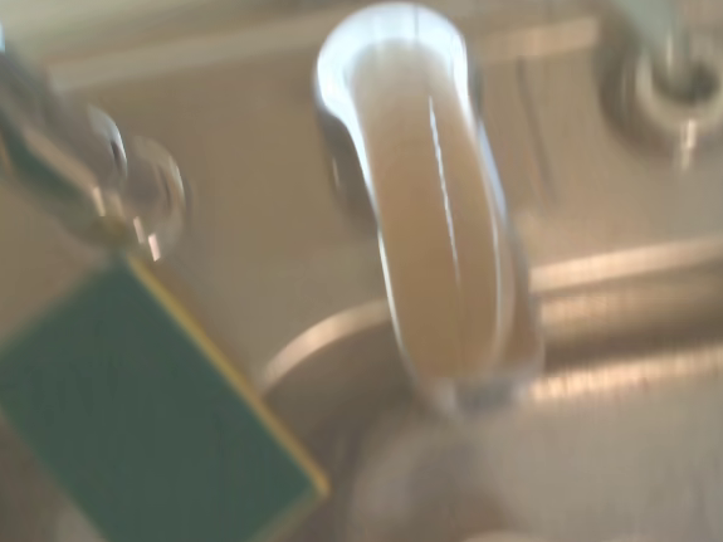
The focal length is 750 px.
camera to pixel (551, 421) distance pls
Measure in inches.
Somewhere near 18 in.
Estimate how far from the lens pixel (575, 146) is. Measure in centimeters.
About 29 cm from the camera.
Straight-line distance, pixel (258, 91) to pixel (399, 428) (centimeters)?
22 cm
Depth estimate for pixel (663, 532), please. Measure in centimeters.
44 cm.
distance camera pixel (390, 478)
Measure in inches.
The depth is 18 in.
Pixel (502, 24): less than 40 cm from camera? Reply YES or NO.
YES.
